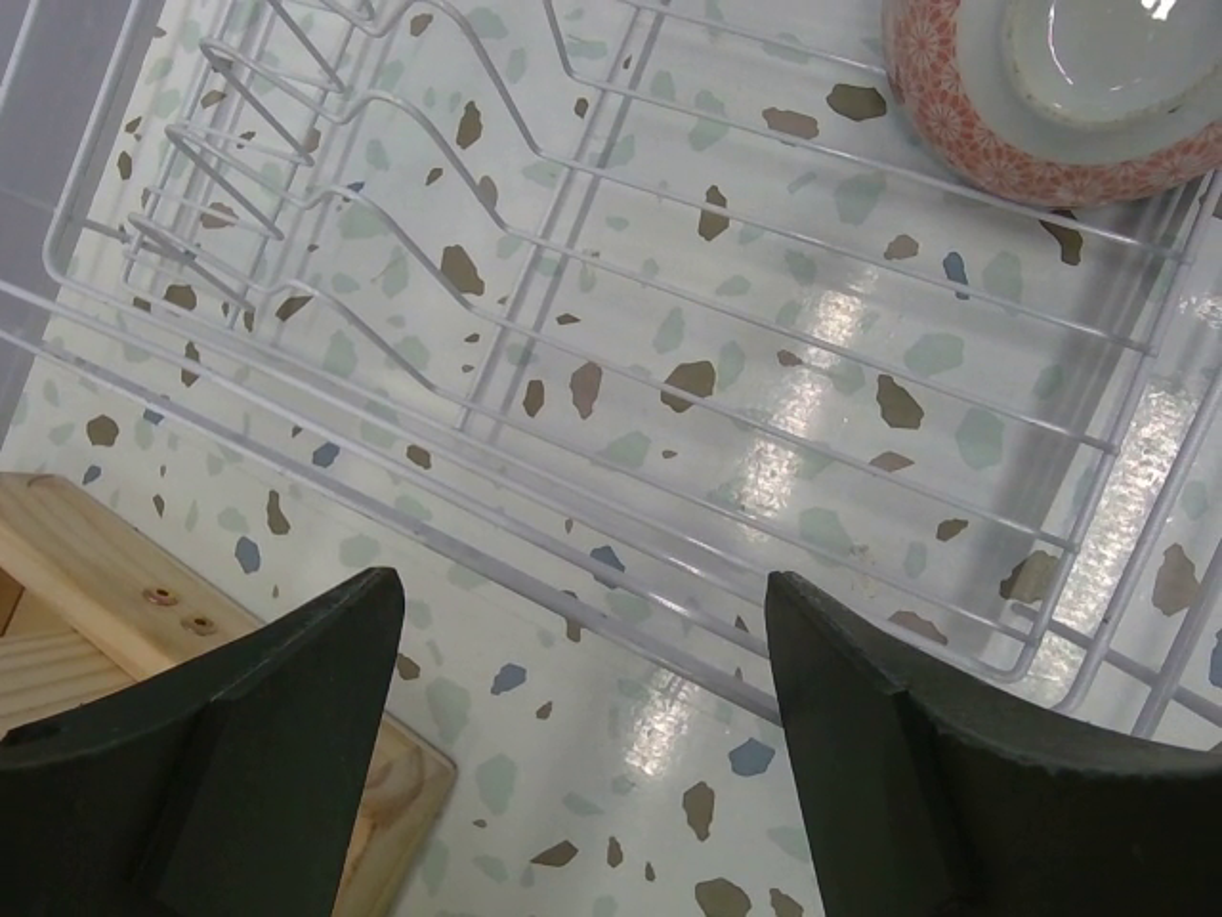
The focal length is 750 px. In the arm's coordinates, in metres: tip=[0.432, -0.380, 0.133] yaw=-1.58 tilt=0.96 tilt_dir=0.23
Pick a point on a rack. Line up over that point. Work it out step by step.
Rack: at (821, 419)
Spot straight below the gripper: (699, 561)
Error right in the picture ≈ 0.042 m
Error up in the picture ≈ 0.048 m
Picture right, in the arm's axes = (cos(yaw), sin(yaw)) = (cos(-1.58), sin(-1.58)) = (-0.009, -1.000)
Picture up, in the arm's axes = (-sin(yaw), cos(yaw)) = (1.000, -0.009)
Move = error right · picture right + error up · picture up = 0.042 · (-0.009, -1.000) + 0.048 · (1.000, -0.009) = (0.048, -0.042) m
Target = tip + move = (0.432, -0.380) + (0.048, -0.042) = (0.480, -0.422) m
Length of the move = √(0.048² + (-0.042)²) = 0.064 m
Lined up already (within 0.02 m)? 0.064 ≥ 0.02, so no
